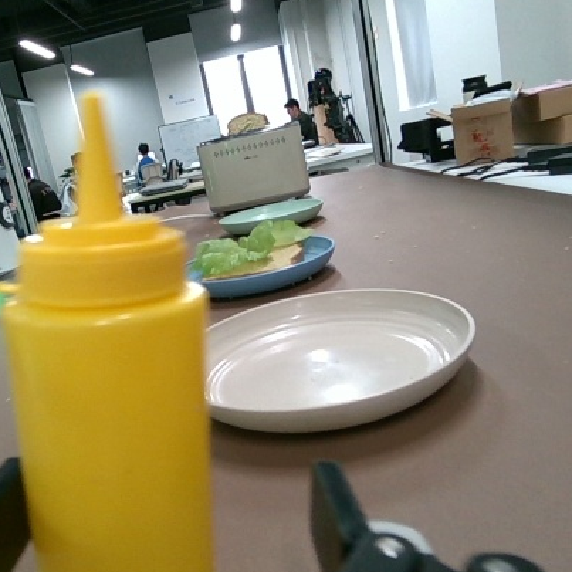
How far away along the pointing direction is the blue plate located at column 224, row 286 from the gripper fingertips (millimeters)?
about 425 millimeters
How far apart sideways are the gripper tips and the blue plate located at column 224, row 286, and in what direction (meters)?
0.027 meters right
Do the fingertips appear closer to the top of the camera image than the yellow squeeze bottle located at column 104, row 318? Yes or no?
no
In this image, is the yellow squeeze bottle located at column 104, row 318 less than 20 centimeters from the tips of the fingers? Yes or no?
yes
